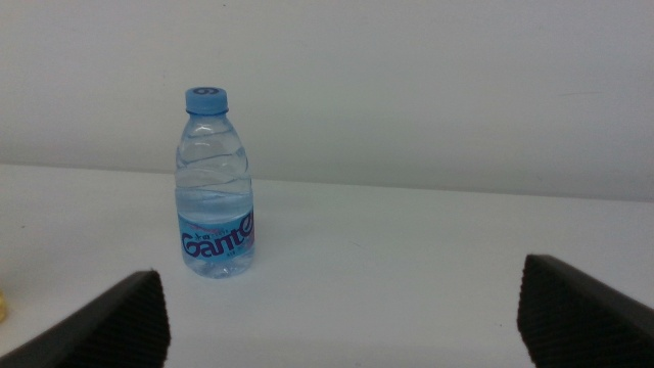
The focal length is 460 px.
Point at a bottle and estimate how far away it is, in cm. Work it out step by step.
Position in the image: (212, 175)
Edge pixels: (210, 86), (217, 277)
Apparent size = sqrt((217 - 210)**2 + (277 - 86)**2) = 191 px
Real size ~ 17.1 cm
Depth = focal length * real size / apparent size = 460 * 17.1 / 191 = 41.2 cm
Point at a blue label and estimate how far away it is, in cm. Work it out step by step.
Position in the image: (215, 241)
Edge pixels: (181, 239), (253, 235)
Apparent size = sqrt((253 - 181)**2 + (239 - 235)**2) = 72 px
Real size ~ 6.5 cm
Depth = focal length * real size / apparent size = 460 * 6.5 / 72 = 41.5 cm
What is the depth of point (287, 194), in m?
0.583
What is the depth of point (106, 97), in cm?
62.0
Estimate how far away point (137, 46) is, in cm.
58.8
